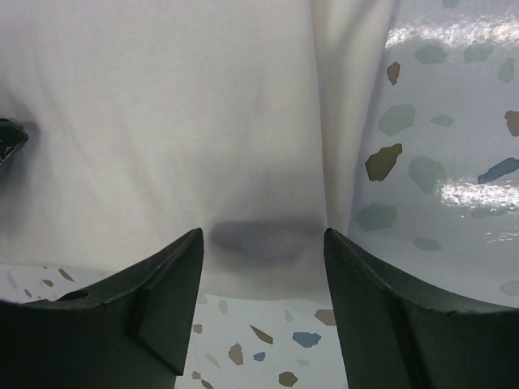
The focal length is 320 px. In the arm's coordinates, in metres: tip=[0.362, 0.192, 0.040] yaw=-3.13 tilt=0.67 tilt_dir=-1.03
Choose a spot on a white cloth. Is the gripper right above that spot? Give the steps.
White cloth: at (172, 115)
Spot straight below the gripper: (270, 229)
Error right in the picture ~ -0.047 m
Error up in the picture ~ 0.055 m
Picture right, in the arm's axes = (cos(yaw), sin(yaw)) = (cos(-3.13), sin(-3.13)) = (-1.000, -0.012)
Picture up, in the arm's axes = (-sin(yaw), cos(yaw)) = (0.012, -1.000)
Move = error right * picture right + error up * picture up = -0.047 * (-1.000, -0.012) + 0.055 * (0.012, -1.000) = (0.048, -0.054) m
New position = tip + move = (0.362, 0.192) + (0.048, -0.054) = (0.410, 0.138) m
Distance to move = sqrt(0.048**2 + (-0.054)**2) = 0.072 m
Lined up (within 0.02 m)? 0.072 >= 0.02, so no
